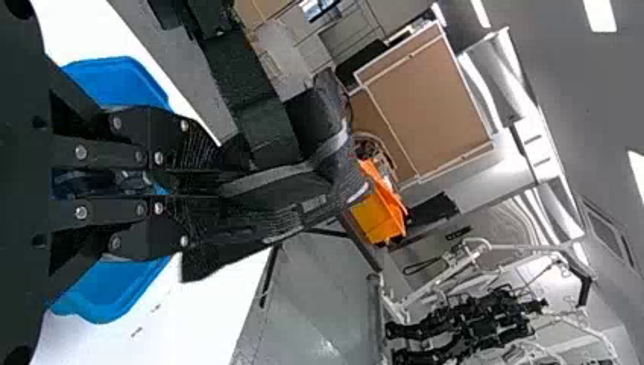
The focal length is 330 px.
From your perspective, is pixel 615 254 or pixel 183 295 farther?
pixel 615 254

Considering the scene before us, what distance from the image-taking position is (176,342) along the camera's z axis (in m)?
0.417

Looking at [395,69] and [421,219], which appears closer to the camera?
[395,69]

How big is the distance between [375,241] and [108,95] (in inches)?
45.67

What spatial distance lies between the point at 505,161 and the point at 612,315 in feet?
10.146

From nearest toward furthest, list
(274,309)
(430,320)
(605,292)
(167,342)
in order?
(167,342)
(274,309)
(430,320)
(605,292)

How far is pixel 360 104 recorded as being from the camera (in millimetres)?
3629

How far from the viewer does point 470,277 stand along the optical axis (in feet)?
12.223

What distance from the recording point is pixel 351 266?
3.219m

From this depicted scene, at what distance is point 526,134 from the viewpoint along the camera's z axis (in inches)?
158.65

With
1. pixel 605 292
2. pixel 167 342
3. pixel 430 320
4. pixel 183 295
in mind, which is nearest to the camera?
pixel 167 342

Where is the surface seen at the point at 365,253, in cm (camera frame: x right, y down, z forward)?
(16.3, 31.0, 141.6)

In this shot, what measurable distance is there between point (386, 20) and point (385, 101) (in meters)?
2.056

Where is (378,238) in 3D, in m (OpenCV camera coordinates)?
(0.223, 0.246, 1.425)

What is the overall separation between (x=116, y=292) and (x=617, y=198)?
16.320ft

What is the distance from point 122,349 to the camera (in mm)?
359

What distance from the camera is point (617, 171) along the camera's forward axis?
356.7 centimetres

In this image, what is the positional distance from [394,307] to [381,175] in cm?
204.2

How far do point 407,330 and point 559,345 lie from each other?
361.4cm

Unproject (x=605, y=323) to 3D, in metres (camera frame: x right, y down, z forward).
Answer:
(4.187, 2.142, 4.933)

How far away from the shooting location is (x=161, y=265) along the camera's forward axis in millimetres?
359

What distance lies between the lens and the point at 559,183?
410.3 centimetres

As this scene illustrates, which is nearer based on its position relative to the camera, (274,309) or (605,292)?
(274,309)
